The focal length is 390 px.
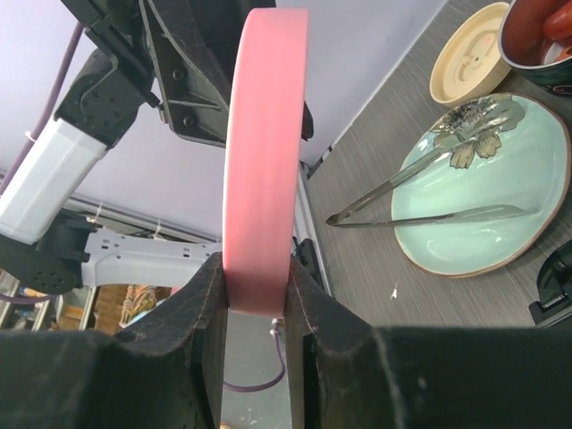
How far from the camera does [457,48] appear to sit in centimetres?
49.6

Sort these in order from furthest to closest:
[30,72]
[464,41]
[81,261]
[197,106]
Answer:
[30,72] > [464,41] > [81,261] > [197,106]

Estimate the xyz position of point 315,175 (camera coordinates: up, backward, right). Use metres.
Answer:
(0.073, -0.738, 0.054)

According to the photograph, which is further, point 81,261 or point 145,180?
point 145,180

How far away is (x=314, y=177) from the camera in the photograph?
0.74 m

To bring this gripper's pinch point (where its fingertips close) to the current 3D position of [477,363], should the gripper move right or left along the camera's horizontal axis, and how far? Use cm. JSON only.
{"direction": "right", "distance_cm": 2.7}

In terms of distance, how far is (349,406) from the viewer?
0.169 feet

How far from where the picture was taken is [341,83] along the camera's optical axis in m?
0.71

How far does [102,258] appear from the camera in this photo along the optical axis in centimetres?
46.6

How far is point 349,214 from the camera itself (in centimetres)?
56.3

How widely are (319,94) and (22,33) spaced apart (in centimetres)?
49.9

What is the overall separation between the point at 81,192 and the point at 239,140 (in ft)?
2.66

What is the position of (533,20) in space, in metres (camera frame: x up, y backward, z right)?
(0.181, -0.372, 0.229)

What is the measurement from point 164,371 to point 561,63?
0.38 metres

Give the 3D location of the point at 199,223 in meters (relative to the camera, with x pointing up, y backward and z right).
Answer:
(-0.022, -0.901, -0.204)

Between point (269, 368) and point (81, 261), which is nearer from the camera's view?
point (81, 261)

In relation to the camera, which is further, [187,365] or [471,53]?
[471,53]

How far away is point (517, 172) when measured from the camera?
377 millimetres

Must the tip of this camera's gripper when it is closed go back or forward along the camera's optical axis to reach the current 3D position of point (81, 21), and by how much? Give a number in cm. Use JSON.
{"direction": "forward", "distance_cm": 14.3}

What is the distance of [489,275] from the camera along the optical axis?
1.243 ft

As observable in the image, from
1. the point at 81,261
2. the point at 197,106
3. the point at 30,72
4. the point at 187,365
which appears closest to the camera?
the point at 187,365

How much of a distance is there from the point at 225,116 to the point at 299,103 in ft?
0.40

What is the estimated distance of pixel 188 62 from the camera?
8.33 inches

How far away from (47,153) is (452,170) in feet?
1.39

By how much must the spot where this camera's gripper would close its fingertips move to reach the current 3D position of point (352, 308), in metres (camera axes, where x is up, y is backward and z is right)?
(-0.109, -0.383, 0.102)

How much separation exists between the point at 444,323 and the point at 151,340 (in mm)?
393

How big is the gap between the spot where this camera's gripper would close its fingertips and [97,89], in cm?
25.2
